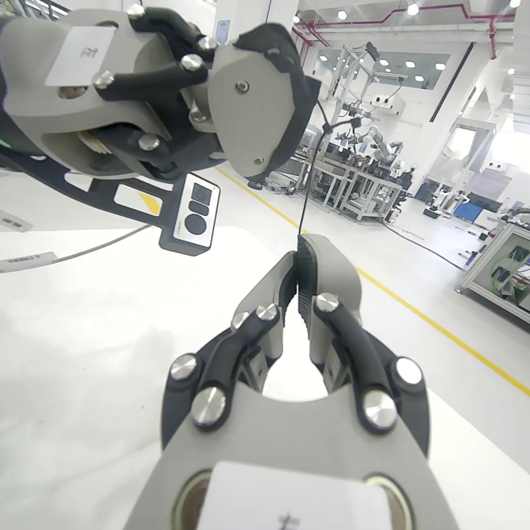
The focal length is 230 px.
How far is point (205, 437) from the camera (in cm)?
5.3
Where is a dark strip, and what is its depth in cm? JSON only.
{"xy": [471, 45], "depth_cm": 505.5}
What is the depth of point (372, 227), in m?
4.045
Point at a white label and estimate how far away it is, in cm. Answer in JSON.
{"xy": [246, 497], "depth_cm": 4.4}
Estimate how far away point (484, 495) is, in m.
0.278
